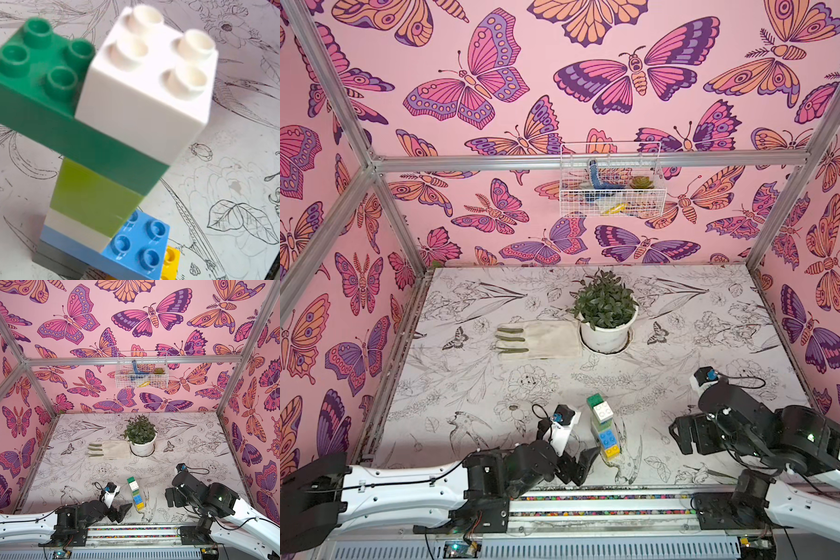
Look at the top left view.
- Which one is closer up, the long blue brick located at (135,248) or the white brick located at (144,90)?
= white brick
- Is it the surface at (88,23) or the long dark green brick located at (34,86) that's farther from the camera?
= surface at (88,23)
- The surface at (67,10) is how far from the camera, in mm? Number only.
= 357
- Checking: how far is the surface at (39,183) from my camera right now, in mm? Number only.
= 215
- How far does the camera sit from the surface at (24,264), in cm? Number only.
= 17.9
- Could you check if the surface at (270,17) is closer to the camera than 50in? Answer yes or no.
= Yes
